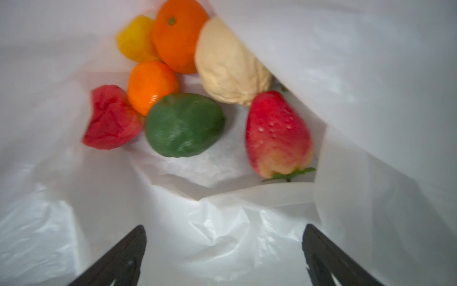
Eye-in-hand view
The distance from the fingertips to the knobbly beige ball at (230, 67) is 12.1 cm.
